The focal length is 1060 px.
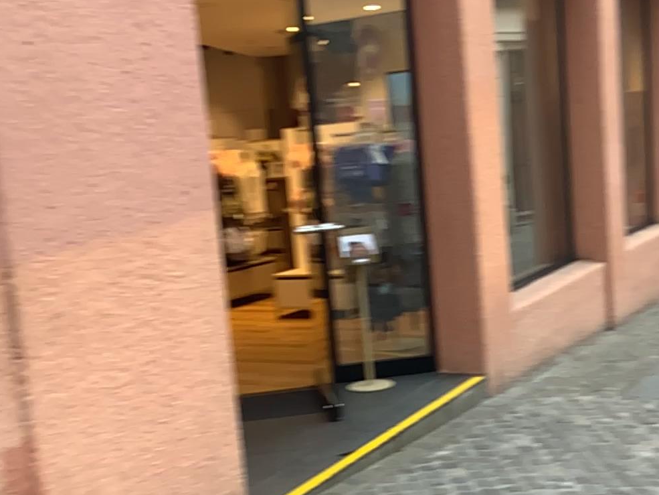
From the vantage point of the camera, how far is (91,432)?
3157mm

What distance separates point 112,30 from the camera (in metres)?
3.29

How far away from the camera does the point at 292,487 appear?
4.21m

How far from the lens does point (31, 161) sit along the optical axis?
296 cm

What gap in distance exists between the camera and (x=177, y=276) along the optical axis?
355 cm

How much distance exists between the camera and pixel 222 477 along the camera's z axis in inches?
146

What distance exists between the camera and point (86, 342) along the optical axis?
10.4 feet

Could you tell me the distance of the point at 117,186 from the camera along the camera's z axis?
3301 mm
